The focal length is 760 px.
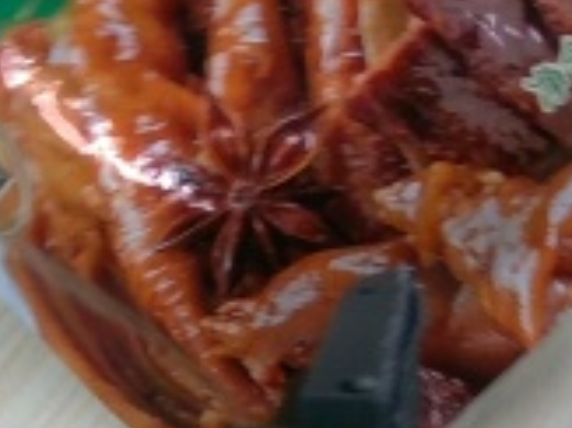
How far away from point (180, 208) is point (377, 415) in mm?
80

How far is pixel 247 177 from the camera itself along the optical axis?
0.473 ft

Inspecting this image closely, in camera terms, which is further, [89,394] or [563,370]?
[89,394]

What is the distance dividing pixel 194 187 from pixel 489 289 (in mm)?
56

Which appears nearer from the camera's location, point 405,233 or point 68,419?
point 405,233

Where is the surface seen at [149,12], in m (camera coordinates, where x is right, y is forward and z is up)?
(-0.023, 0.148, 0.036)

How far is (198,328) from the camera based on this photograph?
0.476 feet

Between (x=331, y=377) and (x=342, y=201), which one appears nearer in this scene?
(x=331, y=377)

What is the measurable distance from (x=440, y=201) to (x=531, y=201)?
0.017m

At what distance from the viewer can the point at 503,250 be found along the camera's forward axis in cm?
13.4

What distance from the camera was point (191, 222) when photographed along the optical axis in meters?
0.144

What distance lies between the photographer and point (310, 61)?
143 mm

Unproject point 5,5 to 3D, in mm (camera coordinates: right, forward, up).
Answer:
(-46, 150, 35)

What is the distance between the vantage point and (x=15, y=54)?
0.149 metres

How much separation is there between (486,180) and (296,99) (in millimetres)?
37

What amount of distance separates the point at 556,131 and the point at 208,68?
0.209ft

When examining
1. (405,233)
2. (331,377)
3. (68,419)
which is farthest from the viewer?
(68,419)

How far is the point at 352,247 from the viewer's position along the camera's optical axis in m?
0.142

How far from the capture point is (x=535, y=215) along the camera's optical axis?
133 mm

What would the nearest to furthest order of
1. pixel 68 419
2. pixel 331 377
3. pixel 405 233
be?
pixel 331 377, pixel 405 233, pixel 68 419

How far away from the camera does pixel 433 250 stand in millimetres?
138

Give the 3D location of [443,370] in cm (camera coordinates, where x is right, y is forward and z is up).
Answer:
(2.8, 13.4, -2.8)
